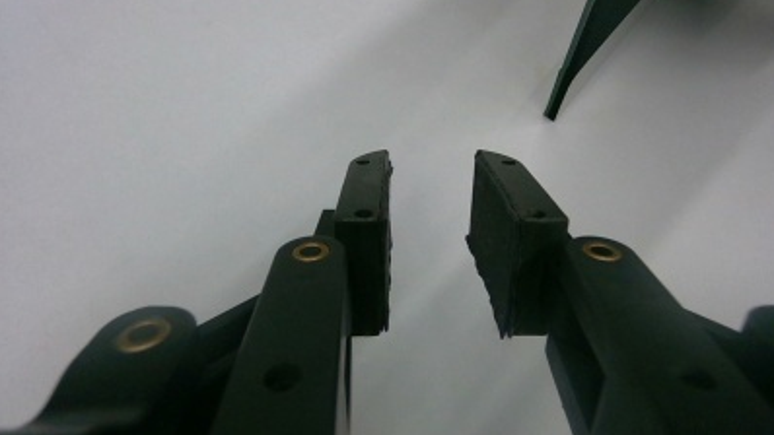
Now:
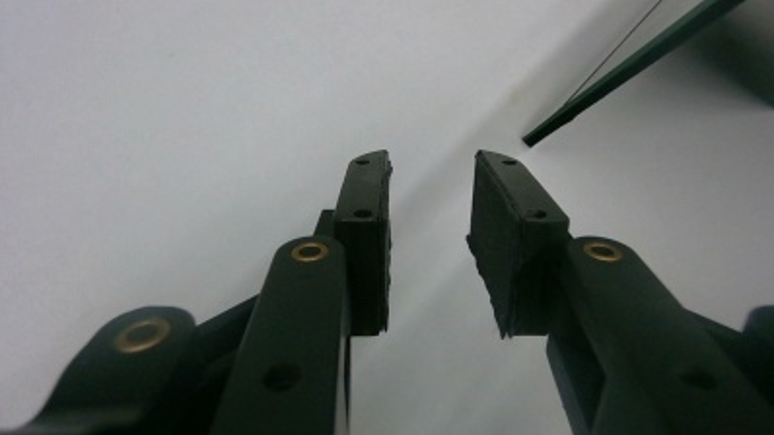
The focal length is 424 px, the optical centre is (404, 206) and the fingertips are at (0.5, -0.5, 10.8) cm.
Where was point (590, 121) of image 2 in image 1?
[606, 95]
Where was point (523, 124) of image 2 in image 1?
[543, 99]
